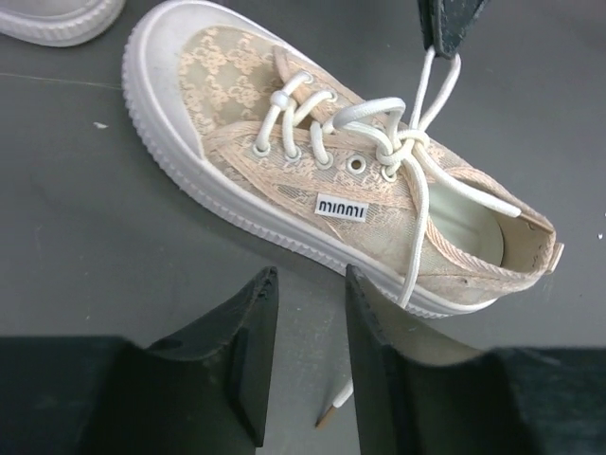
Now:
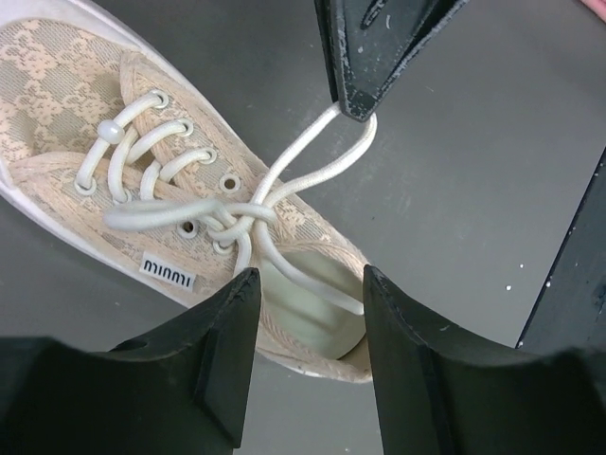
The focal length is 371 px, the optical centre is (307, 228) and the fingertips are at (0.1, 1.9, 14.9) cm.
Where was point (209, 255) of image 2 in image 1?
[379, 184]
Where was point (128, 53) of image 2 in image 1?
[277, 47]
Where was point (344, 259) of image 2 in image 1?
[485, 180]
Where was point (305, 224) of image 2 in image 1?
[446, 155]
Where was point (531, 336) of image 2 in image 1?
out of view
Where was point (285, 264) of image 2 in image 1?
[450, 179]
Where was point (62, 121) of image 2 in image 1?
[229, 108]
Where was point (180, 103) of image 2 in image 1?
[322, 79]
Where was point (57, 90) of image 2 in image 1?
[225, 82]
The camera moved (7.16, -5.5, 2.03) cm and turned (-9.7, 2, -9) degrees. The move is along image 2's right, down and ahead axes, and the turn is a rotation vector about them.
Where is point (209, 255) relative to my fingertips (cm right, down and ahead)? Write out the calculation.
Match in image 1: (379, 184)
Lens distortion: small
With the camera's turn undone = (379, 184) rotated by (9.7, -2, 9) degrees = (379, 130)
Shift in x = 379 − 209 = 170 px
Pixels from centre = 379 − 307 = 72 px
Depth = (focal length × move right − pixels from centre × move ahead) / shift = (371 × 7.16 − 72 × 2.03) / 170 = (2656.36 − 146.16) / 170 = 2510.2 / 170 = 14.8 cm
Right of the camera = (x − centre x) × depth / focal length = (209 − 307) × 14.8 / 371 = -3.9 cm
Down from the camera = (y − centre y) × depth / focal length = (255 − 228) × 14.8 / 371 = 1.1 cm
Offset = (right, down, depth) − fingertips = (-3.9, 1.1, 14.8) − (0.1, 1.9, 14.9) = (-4.0, -0.8, -0.1) cm
Is that point where the fingertips would close? maybe
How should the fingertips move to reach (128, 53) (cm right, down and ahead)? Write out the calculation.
Match in image 1: (277, 47)
Lens distortion: small
With the camera's turn undone = (277, 47) rotated by (9.7, -2, 9) degrees = (297, -43)
Shift in x = 297 − 128 = 169 px
Pixels from centre = 297 − 307 = -10 px
Depth = (focal length × move right − pixels from centre × move ahead) / shift = (371 × 7.16 − (-10) × 2.03) / 169 = (2656.36 − (-20.3)) / 169 = 2676.66 / 169 = 15.8 cm
Right of the camera ≈ -7.8 cm
Down from the camera ≈ -7.6 cm
Offset = (right, down, depth) − fingertips = (-7.8, -7.6, 15.8) − (0.1, 1.9, 14.9) = (-7.9, -9.5, 0.9) cm
Is that point where the fingertips would close? no
